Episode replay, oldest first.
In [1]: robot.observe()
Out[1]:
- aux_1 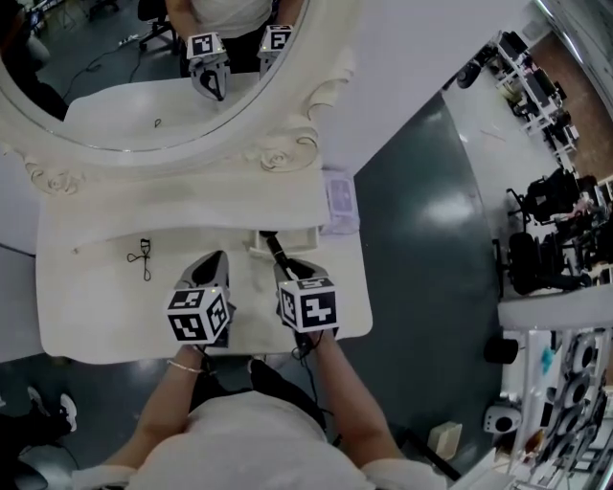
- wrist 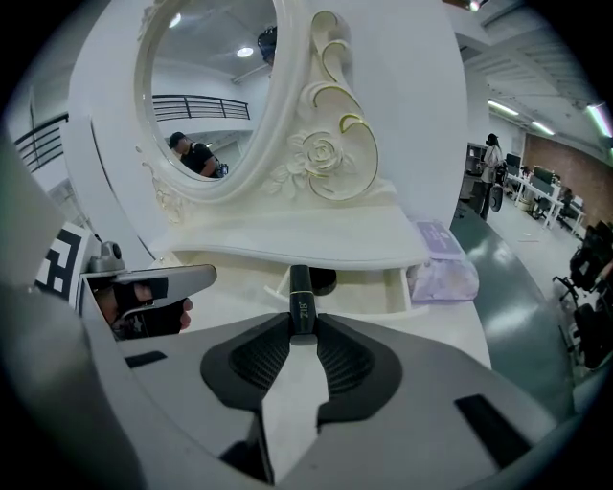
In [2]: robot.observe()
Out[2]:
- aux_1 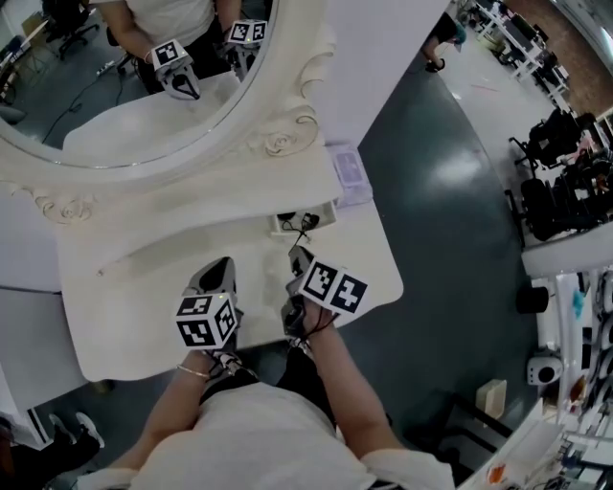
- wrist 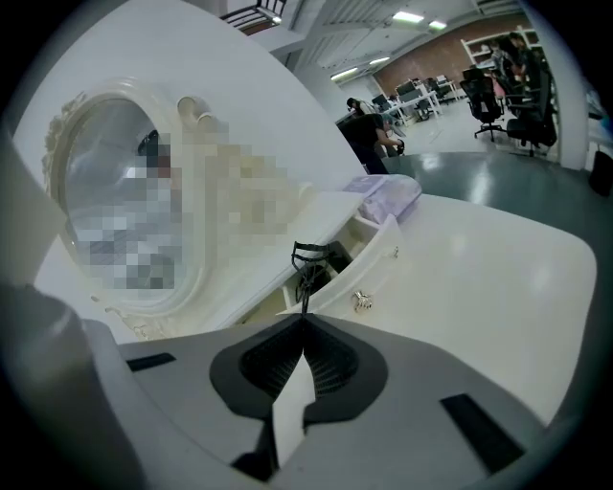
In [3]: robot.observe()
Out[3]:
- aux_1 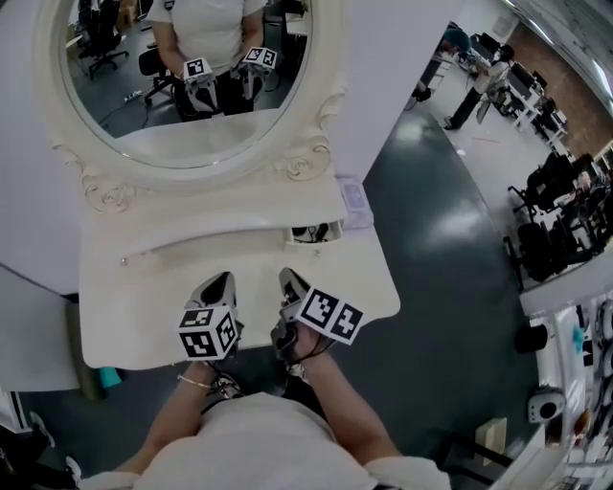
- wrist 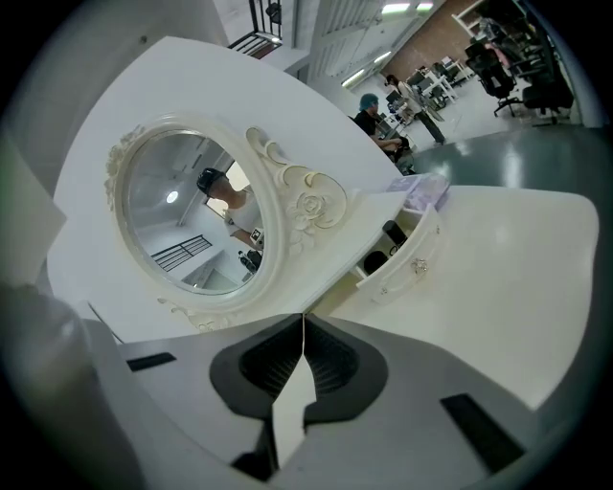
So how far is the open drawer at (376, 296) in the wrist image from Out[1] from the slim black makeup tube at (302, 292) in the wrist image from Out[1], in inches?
5.0
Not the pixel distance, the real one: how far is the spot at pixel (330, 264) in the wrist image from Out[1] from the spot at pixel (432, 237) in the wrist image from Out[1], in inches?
6.7
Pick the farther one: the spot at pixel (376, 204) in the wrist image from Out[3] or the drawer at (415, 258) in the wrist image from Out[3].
spot at pixel (376, 204) in the wrist image from Out[3]
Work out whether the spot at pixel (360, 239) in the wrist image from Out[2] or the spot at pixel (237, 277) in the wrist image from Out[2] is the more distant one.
spot at pixel (237, 277) in the wrist image from Out[2]
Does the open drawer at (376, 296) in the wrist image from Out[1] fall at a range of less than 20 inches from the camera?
yes
